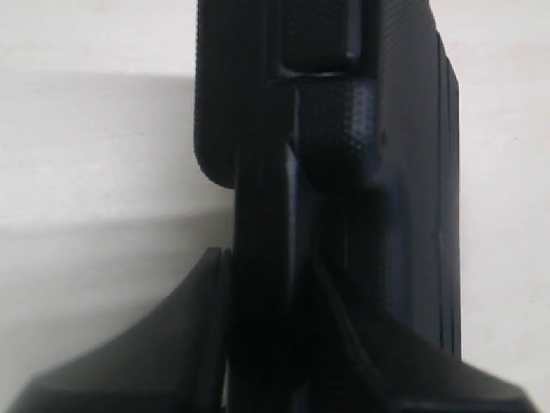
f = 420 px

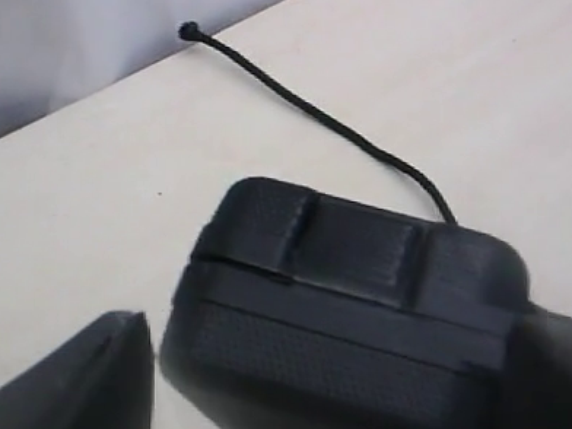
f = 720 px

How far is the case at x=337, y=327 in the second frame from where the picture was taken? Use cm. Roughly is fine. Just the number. 16
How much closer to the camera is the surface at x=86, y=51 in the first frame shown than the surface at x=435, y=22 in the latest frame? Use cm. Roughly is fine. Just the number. 33
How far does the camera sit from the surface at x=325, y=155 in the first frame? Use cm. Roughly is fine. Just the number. 10
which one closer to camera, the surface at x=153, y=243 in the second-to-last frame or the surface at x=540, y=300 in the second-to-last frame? surface at x=153, y=243 in the second-to-last frame
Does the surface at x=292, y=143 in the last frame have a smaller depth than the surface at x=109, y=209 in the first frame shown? No
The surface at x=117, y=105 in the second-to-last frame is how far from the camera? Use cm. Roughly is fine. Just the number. 26
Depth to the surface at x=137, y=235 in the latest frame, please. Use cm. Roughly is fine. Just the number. 46
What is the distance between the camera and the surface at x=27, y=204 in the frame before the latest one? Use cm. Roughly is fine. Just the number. 24
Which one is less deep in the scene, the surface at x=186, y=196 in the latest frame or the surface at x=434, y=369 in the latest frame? surface at x=434, y=369 in the latest frame
